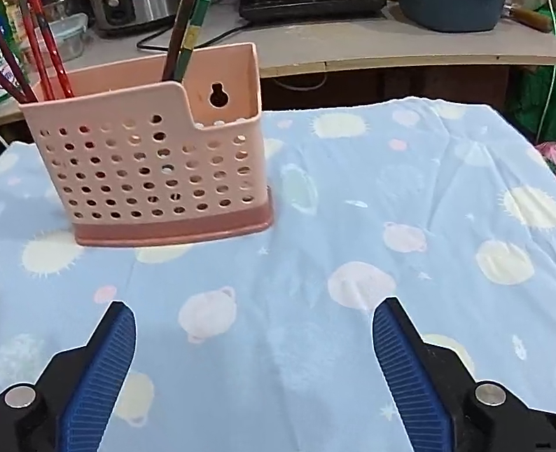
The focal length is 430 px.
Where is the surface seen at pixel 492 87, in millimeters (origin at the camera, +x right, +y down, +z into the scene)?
(420, -261, 738)

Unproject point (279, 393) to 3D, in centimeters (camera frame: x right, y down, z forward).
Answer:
(0.2, 10.2, 25.2)

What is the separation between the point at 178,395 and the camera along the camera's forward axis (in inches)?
10.07

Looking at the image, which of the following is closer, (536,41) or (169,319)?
(169,319)

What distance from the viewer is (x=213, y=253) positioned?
13.88 inches

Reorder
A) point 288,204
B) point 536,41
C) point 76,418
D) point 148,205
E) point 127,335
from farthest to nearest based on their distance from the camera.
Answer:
1. point 536,41
2. point 288,204
3. point 148,205
4. point 127,335
5. point 76,418

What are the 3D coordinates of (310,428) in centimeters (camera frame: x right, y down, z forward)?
(2.0, 11.8, 23.3)

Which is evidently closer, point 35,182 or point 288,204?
point 288,204

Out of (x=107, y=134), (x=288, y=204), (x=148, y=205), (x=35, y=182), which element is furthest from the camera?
(x=35, y=182)

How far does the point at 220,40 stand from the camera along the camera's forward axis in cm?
72.3

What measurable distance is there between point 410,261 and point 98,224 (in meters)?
0.263

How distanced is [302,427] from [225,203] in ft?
0.627

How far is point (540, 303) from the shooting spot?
27.6cm

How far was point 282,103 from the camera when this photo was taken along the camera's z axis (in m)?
0.699

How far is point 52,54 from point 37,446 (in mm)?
341

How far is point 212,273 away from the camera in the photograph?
1.095 ft

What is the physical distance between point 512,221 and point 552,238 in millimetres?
41

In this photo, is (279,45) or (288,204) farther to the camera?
(279,45)

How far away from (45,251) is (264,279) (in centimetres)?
20.9

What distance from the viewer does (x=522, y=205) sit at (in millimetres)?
359

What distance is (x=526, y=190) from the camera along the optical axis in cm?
37.6

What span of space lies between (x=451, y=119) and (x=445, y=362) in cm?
46.9

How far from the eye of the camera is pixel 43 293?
32.5 centimetres
